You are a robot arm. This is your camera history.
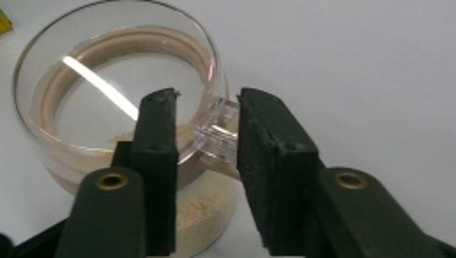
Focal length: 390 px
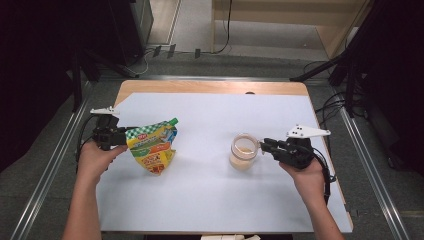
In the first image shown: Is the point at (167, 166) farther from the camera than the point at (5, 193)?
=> No.
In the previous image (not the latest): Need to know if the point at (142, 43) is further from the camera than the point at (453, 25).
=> No.
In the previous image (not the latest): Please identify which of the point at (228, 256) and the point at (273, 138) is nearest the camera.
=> point at (273, 138)
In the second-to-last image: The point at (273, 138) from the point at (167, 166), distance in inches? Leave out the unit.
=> 0.9
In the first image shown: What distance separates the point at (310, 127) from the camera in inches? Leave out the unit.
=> 9.5
